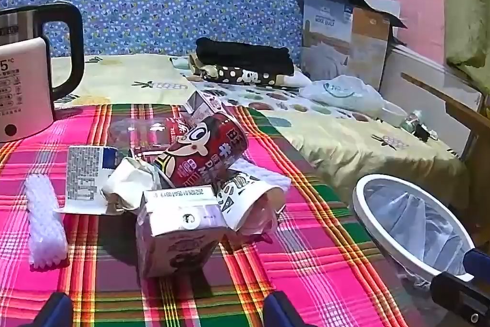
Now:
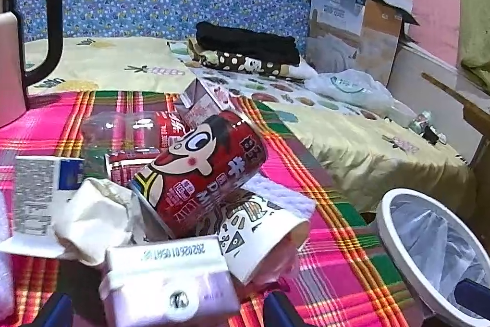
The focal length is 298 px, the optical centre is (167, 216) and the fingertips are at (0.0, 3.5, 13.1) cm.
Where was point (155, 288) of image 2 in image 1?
[173, 211]
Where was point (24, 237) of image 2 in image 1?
[76, 202]
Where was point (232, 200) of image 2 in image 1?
[224, 177]
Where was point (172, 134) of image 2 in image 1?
[179, 134]
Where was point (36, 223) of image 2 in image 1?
[85, 191]
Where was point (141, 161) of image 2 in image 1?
[157, 152]
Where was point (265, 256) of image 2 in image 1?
[248, 210]
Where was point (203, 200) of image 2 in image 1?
[203, 174]
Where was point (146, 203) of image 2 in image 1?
[164, 175]
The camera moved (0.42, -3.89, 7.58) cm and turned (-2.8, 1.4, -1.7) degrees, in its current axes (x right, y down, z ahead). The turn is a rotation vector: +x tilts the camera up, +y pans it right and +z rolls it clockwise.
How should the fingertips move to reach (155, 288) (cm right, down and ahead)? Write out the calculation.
In image 1: (173, 211)
Lens distortion: small
Corrected for the turn = (173, 211) rotated by (2.8, -1.4, 1.7) degrees = (166, 196)
Shift in y = 196 - 288 = -92 px
Pixels from centre = 196 - 216 = -20 px
Depth = (focal length × move down - pixels from centre × move ahead) / shift = (298 × (-3.89) - (-20) × 7.58) / (-92) = (-1159.22 - (-151.6)) / (-92) = -1007.62 / (-92) = 11.0 cm
Right of the camera = (x - centre x) × depth / focal length = (155 - 167) × 11.0 / 298 = -0.4 cm
Down from the camera = (y - centre y) × depth / focal length = (288 - 216) × 11.0 / 298 = 2.7 cm
Offset = (right, down, depth) - fingertips = (-0.4, 2.7, 11.0) - (0.0, 3.5, 13.1) = (-0.4, -0.8, -2.1) cm
Between the fingers? maybe
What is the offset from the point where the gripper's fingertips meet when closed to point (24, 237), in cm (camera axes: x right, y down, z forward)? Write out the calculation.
In image 1: (76, 202)
Lens distortion: large, but it has little effect on this depth
Corrected for the turn = (76, 202) rotated by (2.8, -1.4, 1.7) degrees = (68, 184)
Shift in y = 184 - 237 = -53 px
Pixels from centre = 184 - 216 = -32 px
Depth = (focal length × move down - pixels from centre × move ahead) / shift = (298 × (-3.89) - (-32) × 7.58) / (-53) = (-1159.22 - (-242.56)) / (-53) = -916.66 / (-53) = 17.3 cm
Right of the camera ≈ -9.1 cm
Down from the camera ≈ 1.3 cm
Offset = (right, down, depth) - fingertips = (-9.1, 1.3, 17.3) - (0.0, 3.5, 13.1) = (-9.1, -2.2, 4.2) cm
Between the fingers? no
